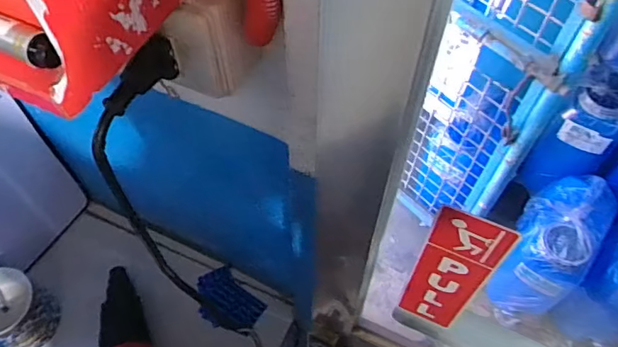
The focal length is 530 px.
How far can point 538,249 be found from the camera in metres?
1.323

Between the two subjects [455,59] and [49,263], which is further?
[455,59]

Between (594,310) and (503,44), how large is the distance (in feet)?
2.526

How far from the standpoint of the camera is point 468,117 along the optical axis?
130.8 cm

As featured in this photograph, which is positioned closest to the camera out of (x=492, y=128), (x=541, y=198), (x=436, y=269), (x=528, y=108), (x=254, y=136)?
(x=436, y=269)

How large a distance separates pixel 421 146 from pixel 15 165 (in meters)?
1.127

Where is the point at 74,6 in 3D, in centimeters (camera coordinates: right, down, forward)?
(-9.8, -7.0, 22.1)

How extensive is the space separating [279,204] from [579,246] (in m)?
1.012

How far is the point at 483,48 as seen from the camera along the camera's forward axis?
1125 mm

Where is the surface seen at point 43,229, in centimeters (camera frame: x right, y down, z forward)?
(-37.2, 7.8, 73.9)

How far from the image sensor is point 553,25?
965 mm

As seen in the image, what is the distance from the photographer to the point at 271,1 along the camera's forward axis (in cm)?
27.9

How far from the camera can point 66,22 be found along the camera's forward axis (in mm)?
220

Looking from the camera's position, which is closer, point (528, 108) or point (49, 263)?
point (49, 263)

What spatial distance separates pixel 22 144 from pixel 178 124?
26.4 cm

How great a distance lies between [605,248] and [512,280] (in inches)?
10.37

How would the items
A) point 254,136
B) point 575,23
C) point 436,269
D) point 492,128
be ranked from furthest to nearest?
point 492,128, point 575,23, point 254,136, point 436,269

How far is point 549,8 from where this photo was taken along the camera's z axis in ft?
3.132

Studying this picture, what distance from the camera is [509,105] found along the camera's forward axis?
3.726 ft

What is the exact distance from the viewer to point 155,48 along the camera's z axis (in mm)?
309

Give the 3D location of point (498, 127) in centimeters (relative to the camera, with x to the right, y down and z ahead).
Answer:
(43.7, -10.7, 121.6)

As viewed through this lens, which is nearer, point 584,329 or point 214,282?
point 214,282

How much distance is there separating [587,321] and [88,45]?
151.7 cm
